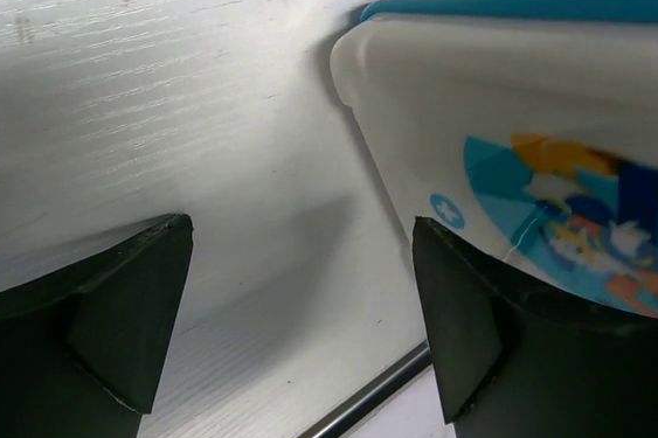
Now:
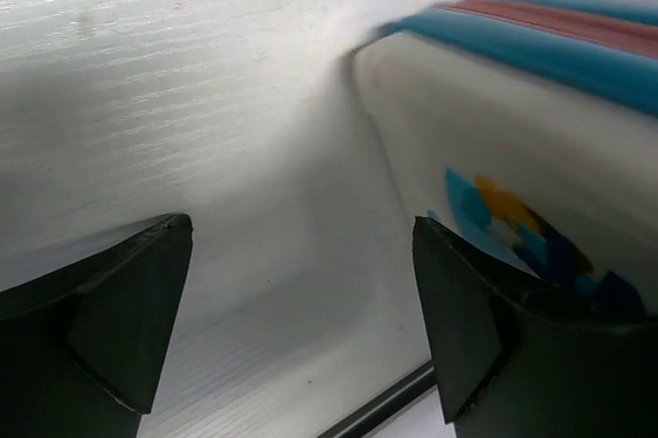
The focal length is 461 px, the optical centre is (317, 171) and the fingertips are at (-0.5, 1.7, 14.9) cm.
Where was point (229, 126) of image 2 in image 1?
[189, 128]
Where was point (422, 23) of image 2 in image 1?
[396, 2]
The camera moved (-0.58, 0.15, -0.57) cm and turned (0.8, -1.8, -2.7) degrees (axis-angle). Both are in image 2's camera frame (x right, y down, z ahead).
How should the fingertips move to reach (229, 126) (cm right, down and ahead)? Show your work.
In image 1: (189, 128)
Lens distortion: small
Corrected for the turn = (189, 128) rotated by (-0.8, 1.8, 2.7) degrees = (207, 129)
Parallax in x = 207 - 229 = -22 px
Pixels from centre = 207 - 317 = -110 px
Depth = (focal length * move right - pixels from centre * move ahead) / parallax = (461 * (-0.58) - (-110) * (-0.57)) / (-22) = (-267.38 - 62.7) / (-22) = -330.08 / (-22) = 15.0 cm
Right of the camera = (x - centre x) * depth / focal length = (229 - 317) * 15.0 / 461 = -2.9 cm
Down from the camera = (y - centre y) * depth / focal length = (126 - 171) * 15.0 / 461 = -1.5 cm
From the fingertips = (right, down, depth) - fingertips = (-2.9, -1.5, 15.0) - (-0.5, 1.7, 14.9) = (-2.4, -3.2, 0.1) cm
Is that point where the fingertips would close? no
